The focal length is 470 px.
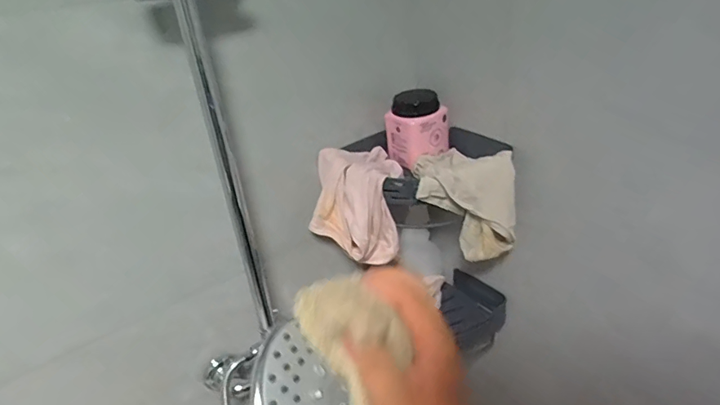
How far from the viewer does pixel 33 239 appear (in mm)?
576

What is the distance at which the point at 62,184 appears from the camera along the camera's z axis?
574 mm

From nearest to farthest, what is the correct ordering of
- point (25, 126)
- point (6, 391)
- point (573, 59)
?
point (573, 59) < point (25, 126) < point (6, 391)

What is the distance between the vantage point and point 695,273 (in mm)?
596

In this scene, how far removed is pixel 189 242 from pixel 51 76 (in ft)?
0.88

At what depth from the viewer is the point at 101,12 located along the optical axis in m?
0.51

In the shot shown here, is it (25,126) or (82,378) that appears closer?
(25,126)

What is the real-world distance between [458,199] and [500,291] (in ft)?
0.89

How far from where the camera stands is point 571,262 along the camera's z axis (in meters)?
0.74

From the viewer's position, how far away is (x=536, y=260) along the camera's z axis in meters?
0.78

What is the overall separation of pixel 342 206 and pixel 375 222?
5.8 cm

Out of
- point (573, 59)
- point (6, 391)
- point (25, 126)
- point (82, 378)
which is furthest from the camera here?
point (82, 378)

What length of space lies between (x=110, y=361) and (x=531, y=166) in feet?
2.17

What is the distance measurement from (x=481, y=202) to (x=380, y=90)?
27.8 cm

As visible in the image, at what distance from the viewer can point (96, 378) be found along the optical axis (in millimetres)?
663

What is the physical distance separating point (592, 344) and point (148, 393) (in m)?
0.70

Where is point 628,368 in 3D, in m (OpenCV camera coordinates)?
(0.417, 0.259, 0.737)

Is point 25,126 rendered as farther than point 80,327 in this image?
No

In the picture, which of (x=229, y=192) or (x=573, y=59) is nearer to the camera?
(x=573, y=59)

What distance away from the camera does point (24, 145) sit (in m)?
0.54

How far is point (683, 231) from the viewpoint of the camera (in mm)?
576

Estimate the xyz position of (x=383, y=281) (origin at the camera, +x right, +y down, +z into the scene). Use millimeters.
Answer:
(15, 52, 314)

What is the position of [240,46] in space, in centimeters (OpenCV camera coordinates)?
(-16.6, -21.6, 65.9)
